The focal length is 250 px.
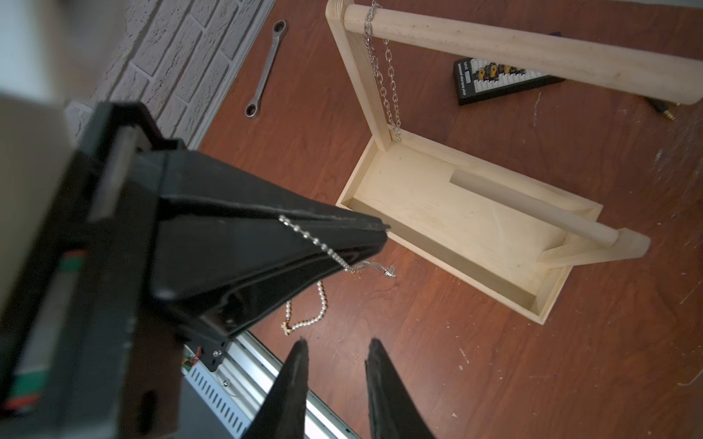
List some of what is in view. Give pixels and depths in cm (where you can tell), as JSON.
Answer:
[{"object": "heavier link chain", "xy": [390, 72]}, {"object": "fine chain necklace", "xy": [315, 241]}, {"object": "dowel bar", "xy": [514, 49], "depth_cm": 15.4}]

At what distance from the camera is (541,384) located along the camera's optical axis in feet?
1.010

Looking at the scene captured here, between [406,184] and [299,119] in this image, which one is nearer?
[406,184]

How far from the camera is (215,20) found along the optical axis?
579 millimetres

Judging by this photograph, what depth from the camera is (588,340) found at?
302 mm

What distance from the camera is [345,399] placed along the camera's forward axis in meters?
0.374

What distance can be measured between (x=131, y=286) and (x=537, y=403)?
43.4 centimetres

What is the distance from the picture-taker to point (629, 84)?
134 millimetres

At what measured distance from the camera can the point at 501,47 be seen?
0.156 m

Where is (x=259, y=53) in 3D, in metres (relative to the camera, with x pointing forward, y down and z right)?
(0.572, -0.350, -0.183)

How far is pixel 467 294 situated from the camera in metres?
0.351

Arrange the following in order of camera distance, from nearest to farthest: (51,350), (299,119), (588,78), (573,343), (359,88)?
(51,350)
(588,78)
(359,88)
(573,343)
(299,119)

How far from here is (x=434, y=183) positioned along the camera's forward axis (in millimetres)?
390

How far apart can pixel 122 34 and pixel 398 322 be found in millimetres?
684

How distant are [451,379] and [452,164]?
0.943ft

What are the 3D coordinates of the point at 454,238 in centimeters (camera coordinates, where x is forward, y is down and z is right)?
(36.6, 3.2, 17.2)

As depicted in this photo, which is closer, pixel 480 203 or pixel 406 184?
pixel 480 203

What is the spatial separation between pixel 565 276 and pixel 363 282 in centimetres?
25.5
